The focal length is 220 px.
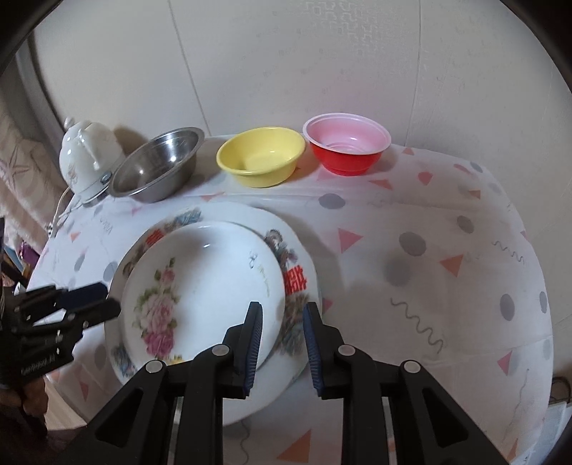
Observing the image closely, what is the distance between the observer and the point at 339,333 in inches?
3.56

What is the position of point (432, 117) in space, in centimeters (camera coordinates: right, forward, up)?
(27.1, 27.5, 23.5)

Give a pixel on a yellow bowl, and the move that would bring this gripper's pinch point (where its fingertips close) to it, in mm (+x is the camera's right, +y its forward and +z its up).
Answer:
(261,157), offset (-31, 177, 171)

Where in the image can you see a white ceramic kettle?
[85,157]

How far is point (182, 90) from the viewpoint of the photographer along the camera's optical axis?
299 millimetres

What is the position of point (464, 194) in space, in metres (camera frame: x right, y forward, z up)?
(0.261, 0.229, 0.077)

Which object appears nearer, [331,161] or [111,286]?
[111,286]

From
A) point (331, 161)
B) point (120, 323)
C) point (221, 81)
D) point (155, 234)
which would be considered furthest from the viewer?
point (221, 81)

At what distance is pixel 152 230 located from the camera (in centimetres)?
20.4

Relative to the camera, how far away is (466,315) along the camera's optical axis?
0.148 metres

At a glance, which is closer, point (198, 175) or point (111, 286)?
point (111, 286)

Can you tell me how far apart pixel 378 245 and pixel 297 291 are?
0.337 feet

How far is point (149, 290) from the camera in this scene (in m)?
0.187

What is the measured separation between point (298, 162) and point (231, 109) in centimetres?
18.0

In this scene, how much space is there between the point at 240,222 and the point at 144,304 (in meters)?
0.125

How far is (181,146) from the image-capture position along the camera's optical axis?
1.037 feet

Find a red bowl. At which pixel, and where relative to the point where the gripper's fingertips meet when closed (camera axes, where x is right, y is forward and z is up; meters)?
[346,146], offset (0.094, 0.162, 0.187)

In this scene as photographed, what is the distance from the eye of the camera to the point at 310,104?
0.316 meters

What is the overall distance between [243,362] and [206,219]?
0.542 feet

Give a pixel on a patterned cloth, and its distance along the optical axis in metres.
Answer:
(429, 268), 0.182 metres

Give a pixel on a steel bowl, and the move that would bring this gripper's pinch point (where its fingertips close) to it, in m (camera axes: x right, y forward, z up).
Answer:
(157, 168), offset (-0.226, 0.204, 0.180)

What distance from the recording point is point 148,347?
15.5cm
